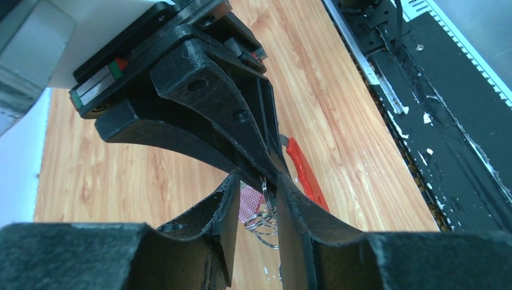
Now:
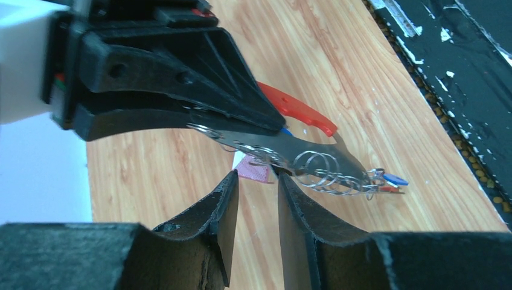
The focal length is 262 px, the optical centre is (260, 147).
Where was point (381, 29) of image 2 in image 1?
[374, 102]
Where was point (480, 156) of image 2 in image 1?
[452, 227]
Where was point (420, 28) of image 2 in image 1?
[407, 108]
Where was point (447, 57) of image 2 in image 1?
[428, 137]
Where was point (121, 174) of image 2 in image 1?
[82, 192]
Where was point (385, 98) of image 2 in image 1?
[374, 162]
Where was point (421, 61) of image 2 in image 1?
[407, 136]
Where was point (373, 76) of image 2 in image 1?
[365, 140]
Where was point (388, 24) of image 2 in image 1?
[381, 99]
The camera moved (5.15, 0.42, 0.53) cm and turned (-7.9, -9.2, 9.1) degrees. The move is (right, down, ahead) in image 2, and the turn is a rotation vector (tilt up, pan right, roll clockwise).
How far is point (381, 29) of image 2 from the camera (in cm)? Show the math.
Match in image 1: (374, 102)
Lens distortion: small
Corrected for the turn = (374, 102) rotated by (7.9, 9.2, -9.1) degrees = (421, 34)
Disparity in x = 421 - 381 = 40 px
Pixels from centre = 421 - 260 = 161 px
Depth = (focal length * move right - pixels from centre * move ahead) / disparity = (262 * 5.15 - 161 * 0.53) / 40 = (1349.3 - 85.33) / 40 = 1263.97 / 40 = 31.6 cm
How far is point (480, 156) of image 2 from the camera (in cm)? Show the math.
Match in image 1: (452, 227)
Lens distortion: small
Corrected for the turn = (452, 227) rotated by (7.9, 9.2, -9.1) degrees = (529, 160)
Disparity in x = 529 - 480 = 49 px
Pixels from centre = 529 - 260 = 269 px
Depth = (focal length * move right - pixels from centre * move ahead) / disparity = (262 * 5.15 - 269 * 0.53) / 49 = (1349.3 - 142.57) / 49 = 1206.73 / 49 = 24.6 cm
